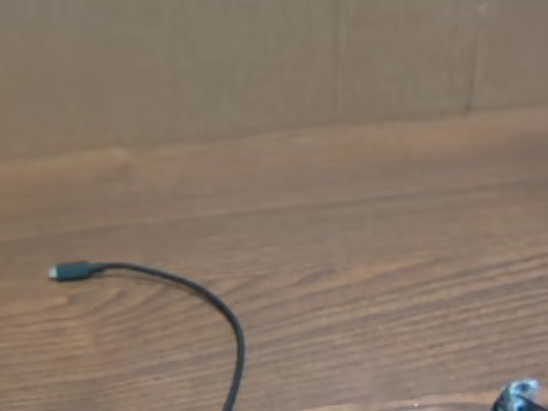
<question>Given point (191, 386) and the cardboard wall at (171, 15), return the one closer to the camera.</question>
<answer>Point (191, 386).</answer>
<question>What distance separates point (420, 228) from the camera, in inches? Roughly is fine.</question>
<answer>Estimated at 18 inches.</answer>
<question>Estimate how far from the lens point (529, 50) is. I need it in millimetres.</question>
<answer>Roughly 635 millimetres from the viewpoint.</answer>
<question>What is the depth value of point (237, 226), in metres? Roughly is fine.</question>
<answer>About 0.46 metres.</answer>
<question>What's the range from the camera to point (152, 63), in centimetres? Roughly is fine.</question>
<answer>It's 58 centimetres away.</answer>
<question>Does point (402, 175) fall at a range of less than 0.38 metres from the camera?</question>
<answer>no</answer>
